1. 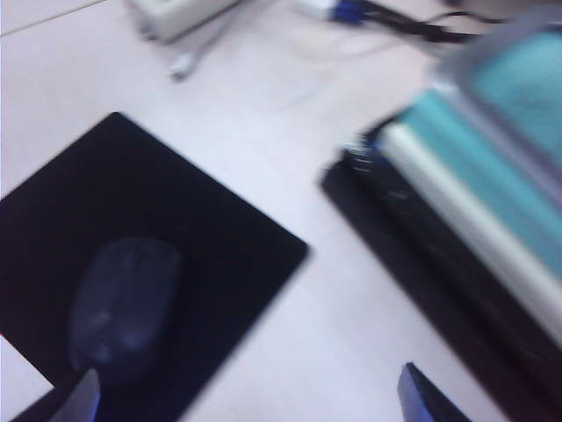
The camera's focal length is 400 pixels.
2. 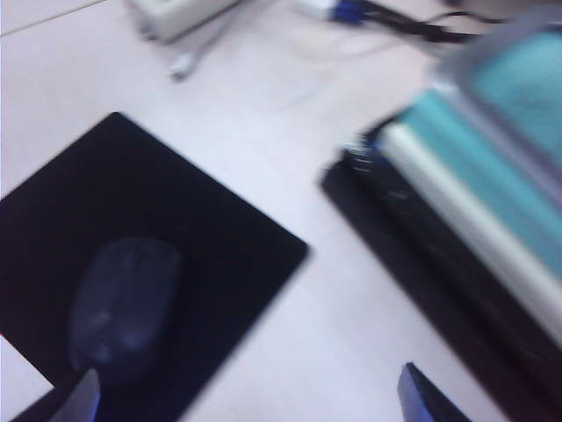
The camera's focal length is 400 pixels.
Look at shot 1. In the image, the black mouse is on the left.
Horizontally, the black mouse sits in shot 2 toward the left.
